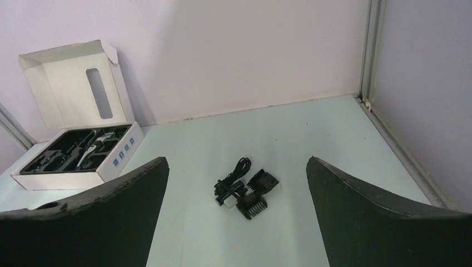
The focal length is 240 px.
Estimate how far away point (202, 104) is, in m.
0.77
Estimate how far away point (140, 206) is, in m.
0.11
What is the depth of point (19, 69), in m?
0.72
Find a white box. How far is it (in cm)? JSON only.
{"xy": [56, 67], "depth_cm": 70.8}
